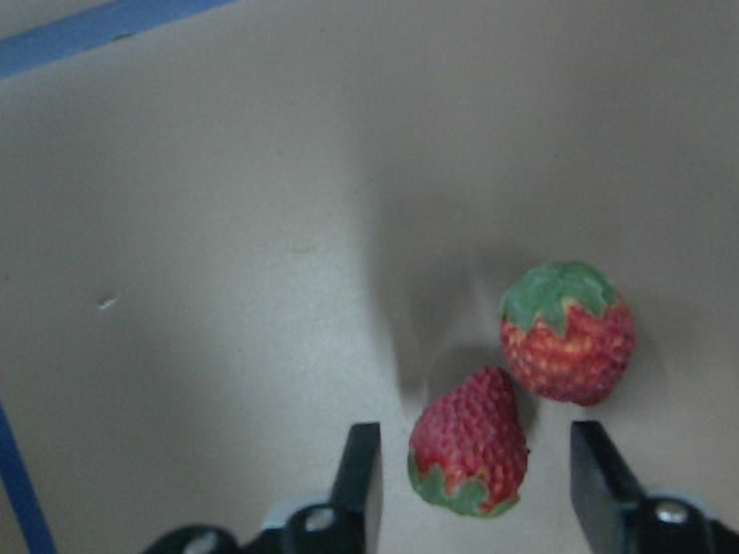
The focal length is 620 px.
From the image, the width of the strawberry at x=469, y=450 is estimated at 2.9 cm.
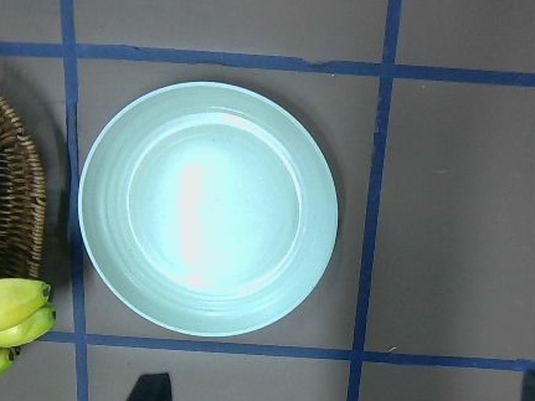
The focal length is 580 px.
From the image, the width of the plate is estimated at 19.6 cm.
